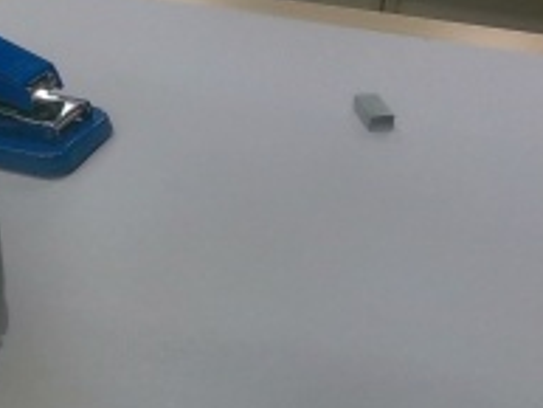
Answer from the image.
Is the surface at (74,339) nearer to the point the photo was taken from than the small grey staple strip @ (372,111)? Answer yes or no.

Yes.

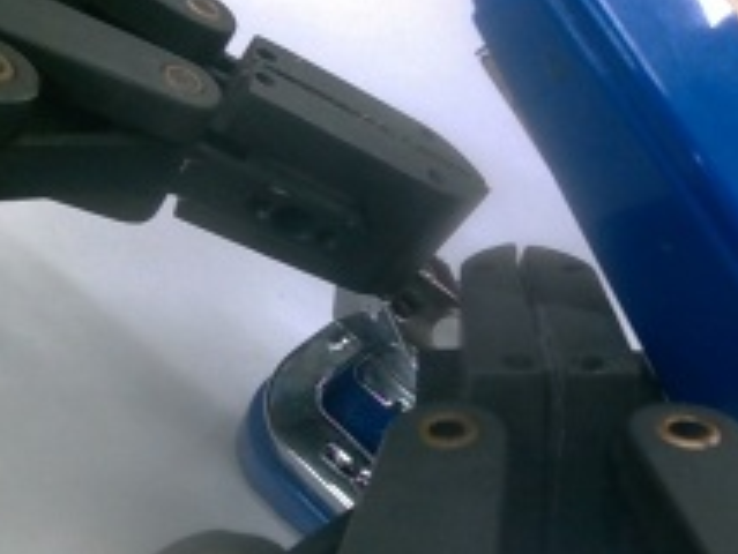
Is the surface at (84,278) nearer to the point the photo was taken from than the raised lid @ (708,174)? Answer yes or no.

No.

